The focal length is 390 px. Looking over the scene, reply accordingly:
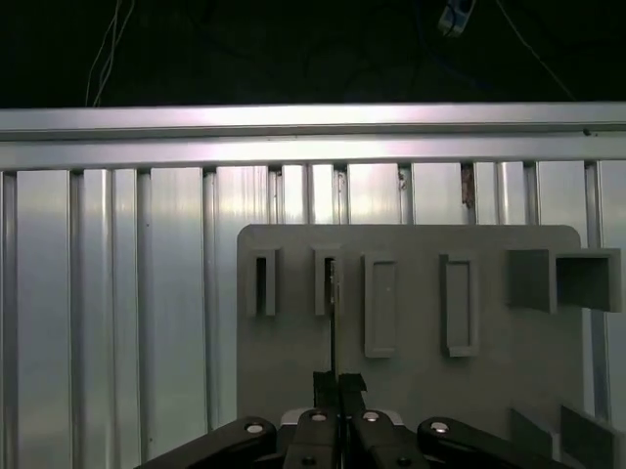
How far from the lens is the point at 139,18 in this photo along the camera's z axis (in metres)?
1.066

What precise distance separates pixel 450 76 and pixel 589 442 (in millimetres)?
1075

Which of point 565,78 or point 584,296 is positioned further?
point 565,78

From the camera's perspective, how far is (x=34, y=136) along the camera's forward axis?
231 mm

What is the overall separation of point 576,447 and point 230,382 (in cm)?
19.8

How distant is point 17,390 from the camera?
0.227 meters

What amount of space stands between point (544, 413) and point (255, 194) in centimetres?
21.6

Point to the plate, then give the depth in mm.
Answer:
(422, 390), 227 mm

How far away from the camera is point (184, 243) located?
233mm

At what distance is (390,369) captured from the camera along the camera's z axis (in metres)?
0.226

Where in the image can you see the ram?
(334, 309)

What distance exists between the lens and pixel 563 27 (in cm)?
110.6

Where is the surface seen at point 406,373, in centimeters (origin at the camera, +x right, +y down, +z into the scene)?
(5.6, 7.8, 22.7)

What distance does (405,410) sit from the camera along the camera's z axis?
0.226 m

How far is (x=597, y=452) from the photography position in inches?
7.85

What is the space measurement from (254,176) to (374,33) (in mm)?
1024

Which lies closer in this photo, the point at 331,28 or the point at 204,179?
the point at 204,179

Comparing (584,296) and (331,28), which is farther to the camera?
(331,28)

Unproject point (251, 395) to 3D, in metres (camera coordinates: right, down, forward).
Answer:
(-0.034, 0.090, 0.224)
